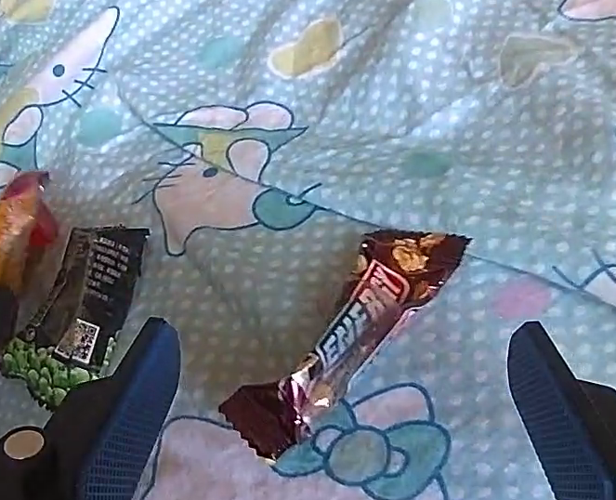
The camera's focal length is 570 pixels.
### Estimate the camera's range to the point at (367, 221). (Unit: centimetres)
18.6 cm.

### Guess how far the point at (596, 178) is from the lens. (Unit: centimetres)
15.8 cm.

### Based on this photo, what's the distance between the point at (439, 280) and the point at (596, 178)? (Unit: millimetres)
59 mm.

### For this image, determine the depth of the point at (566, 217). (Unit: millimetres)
155 mm.

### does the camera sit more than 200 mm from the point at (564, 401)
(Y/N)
N.

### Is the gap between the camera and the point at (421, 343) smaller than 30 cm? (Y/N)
Y.

